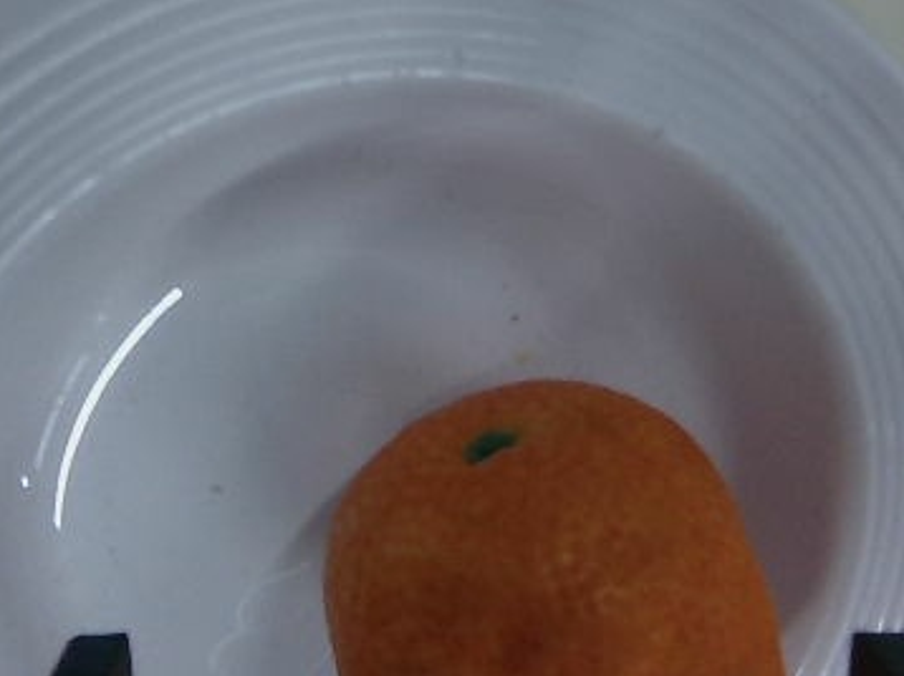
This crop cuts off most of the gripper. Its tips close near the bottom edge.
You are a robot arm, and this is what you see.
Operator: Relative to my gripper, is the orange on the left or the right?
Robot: Right, I think.
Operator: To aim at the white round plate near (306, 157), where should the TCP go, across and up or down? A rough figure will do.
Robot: The offset is 3 cm left and 7 cm up.
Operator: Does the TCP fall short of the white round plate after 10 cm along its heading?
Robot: No.
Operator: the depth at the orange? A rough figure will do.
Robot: Its depth is about 20 cm.
